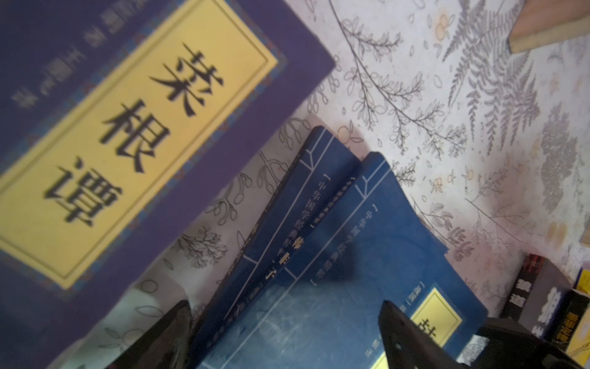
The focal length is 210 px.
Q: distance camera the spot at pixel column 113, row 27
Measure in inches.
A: 2.4 inches
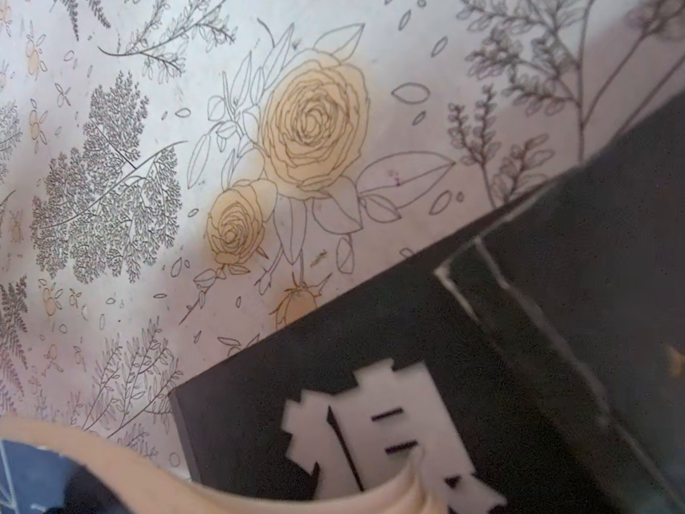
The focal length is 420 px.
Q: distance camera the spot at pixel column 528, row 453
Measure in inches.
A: 3.5 inches
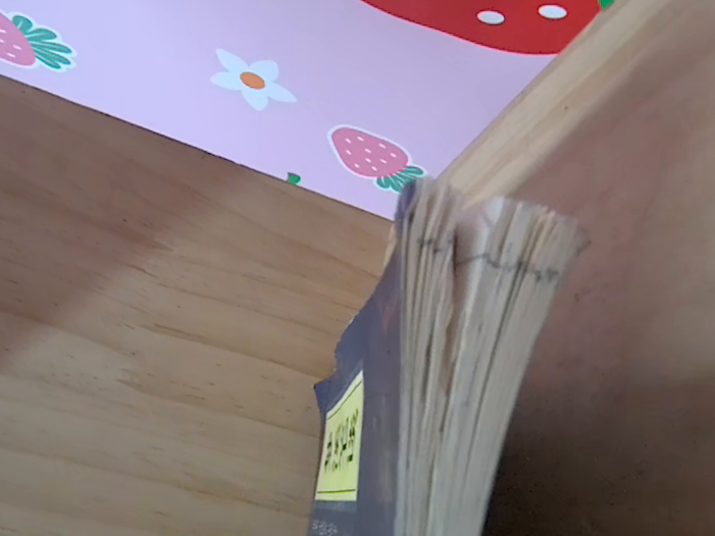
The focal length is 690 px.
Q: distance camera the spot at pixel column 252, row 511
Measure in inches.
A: 9.7 inches
